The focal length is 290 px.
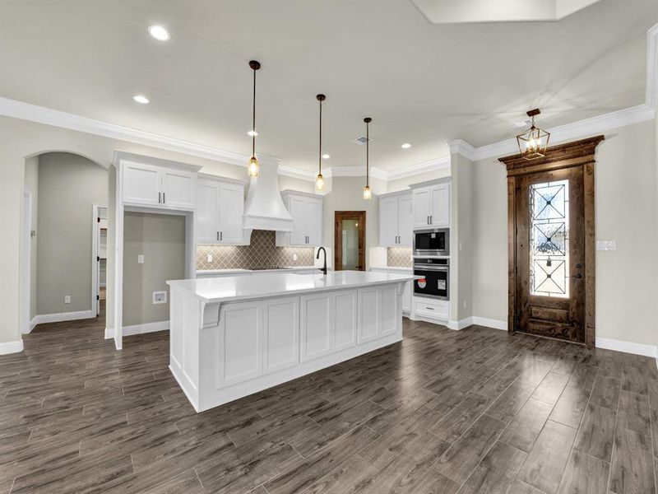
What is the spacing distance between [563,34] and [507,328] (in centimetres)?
397

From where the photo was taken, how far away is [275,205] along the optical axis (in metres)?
5.75

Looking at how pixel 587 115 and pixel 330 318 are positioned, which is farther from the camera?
pixel 587 115

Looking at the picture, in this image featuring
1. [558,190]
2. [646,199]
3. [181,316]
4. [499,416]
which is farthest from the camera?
[558,190]

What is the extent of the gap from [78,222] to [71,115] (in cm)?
232

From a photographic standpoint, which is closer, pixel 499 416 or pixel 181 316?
pixel 499 416

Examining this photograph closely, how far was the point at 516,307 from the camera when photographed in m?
4.74

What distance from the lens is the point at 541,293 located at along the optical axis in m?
4.54

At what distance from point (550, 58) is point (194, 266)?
5.03 metres

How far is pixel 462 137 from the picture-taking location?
15.6 ft

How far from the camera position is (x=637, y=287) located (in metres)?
3.75

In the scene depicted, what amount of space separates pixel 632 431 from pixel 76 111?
21.5 feet

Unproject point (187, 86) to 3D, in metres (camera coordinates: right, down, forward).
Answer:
(-1.58, -1.81, 3.31)

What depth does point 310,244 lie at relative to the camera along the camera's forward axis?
637cm

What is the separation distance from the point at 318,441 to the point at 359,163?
5237 mm

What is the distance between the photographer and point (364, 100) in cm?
361

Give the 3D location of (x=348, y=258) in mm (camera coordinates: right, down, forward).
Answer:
(425, 244, 6480)

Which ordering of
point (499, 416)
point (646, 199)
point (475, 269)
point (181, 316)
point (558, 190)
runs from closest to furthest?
point (499, 416) < point (181, 316) < point (646, 199) < point (558, 190) < point (475, 269)

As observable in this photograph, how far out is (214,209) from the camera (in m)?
5.02

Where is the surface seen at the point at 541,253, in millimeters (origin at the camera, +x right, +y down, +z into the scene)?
(3274, 108, 4539)

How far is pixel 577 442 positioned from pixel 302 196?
5.39 metres

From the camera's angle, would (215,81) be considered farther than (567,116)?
No

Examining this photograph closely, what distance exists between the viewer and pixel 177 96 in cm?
353
